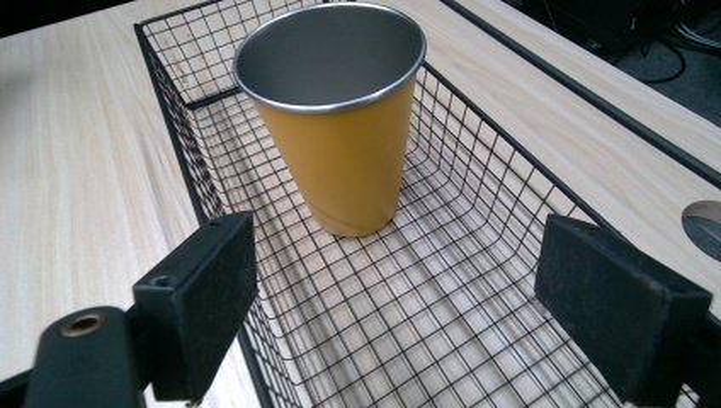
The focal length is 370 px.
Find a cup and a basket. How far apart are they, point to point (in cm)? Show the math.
Cup: at (327, 63), depth ≈ 20.7 cm
Basket: at (398, 318), depth ≈ 20.7 cm
Offset across the image ≈ 14.9 cm
Depth offset = 20.7 − 20.7 = 0.0 cm
Distance = √(offset across the image² + depth offset²) = √(14.9² + 0.0²) = 14.9 cm
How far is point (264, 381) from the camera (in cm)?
11.5
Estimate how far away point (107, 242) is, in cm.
24.7
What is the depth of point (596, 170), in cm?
25.7
